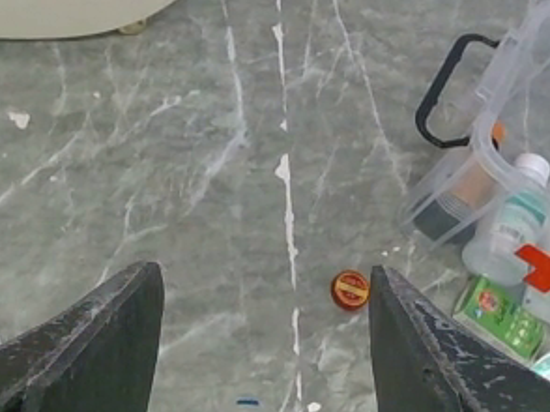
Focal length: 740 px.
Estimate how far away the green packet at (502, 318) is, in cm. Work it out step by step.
Physical span ≈ 6.4 cm
Edges: (462, 293), (541, 343)
Apparent span = √((541 − 462)² + (343 − 293)²) = 93 px
Distance from the camera = focal length × physical span ÷ apparent span = 740 × 6.4 ÷ 93 = 50.9 cm
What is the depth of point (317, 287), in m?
0.487
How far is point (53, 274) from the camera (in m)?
0.434
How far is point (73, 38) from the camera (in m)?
0.508
